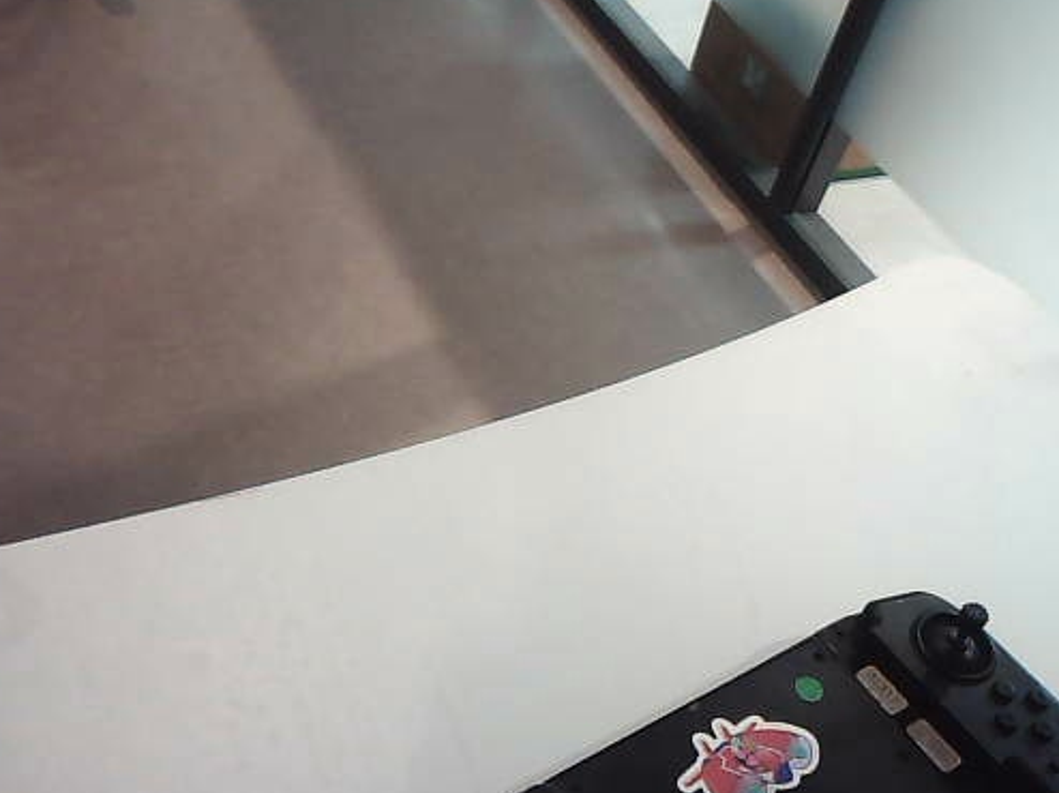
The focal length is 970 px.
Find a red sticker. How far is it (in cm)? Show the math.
Pixel: (753, 759)
Edges: (693, 745), (797, 783)
Size in pixels = √((797 - 693)² + (783 - 745)²) = 111 px
Actual size ≈ 3.6 cm
Depth = focal length × actual size / size in pixels = 970 × 3.6 / 111 = 31.5 cm
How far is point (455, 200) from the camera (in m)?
1.568
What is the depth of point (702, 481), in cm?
43.0
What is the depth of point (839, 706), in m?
0.343
